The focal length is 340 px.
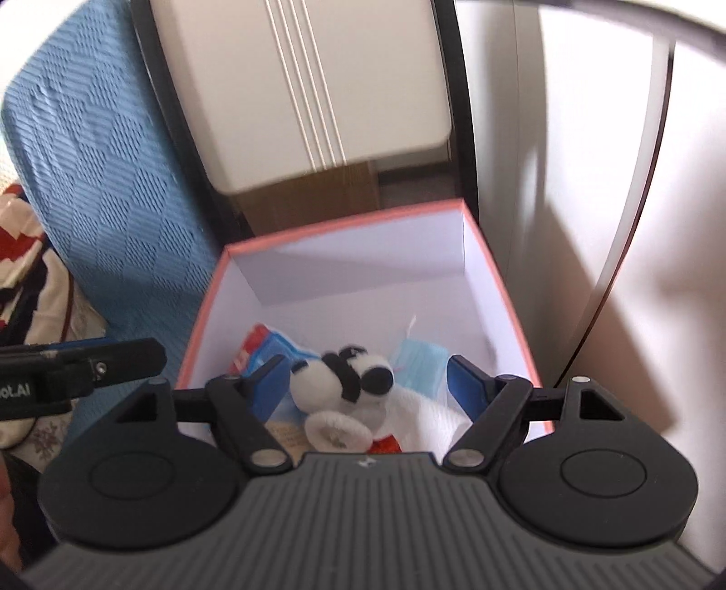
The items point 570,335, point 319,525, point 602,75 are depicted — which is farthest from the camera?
point 570,335

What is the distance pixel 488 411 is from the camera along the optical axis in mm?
74

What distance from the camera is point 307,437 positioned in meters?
0.285

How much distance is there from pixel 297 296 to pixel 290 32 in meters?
0.317

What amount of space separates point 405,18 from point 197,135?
0.802 feet

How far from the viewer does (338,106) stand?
0.295 m

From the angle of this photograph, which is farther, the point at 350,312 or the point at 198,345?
the point at 350,312

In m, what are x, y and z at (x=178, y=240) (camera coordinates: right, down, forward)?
(-0.262, -0.060, 0.411)

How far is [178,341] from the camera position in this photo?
50.0 cm

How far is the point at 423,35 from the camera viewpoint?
9.70 inches

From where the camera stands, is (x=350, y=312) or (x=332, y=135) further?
(x=350, y=312)

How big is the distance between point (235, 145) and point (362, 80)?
0.484 feet

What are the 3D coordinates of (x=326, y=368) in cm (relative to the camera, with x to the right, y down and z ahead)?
(-3.9, 7.8, 30.4)

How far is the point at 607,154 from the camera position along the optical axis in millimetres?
241

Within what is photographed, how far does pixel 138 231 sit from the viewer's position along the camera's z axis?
400 millimetres

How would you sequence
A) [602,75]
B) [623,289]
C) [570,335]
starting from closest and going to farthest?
[602,75] < [623,289] < [570,335]

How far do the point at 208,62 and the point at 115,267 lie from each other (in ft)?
1.245

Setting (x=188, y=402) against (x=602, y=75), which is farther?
(x=602, y=75)

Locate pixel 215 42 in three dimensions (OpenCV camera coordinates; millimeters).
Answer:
(-148, -234, 240)

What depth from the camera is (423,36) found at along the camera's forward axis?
247 mm

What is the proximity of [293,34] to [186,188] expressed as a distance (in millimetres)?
222

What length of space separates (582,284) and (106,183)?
0.632 meters

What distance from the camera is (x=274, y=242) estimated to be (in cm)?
39.9
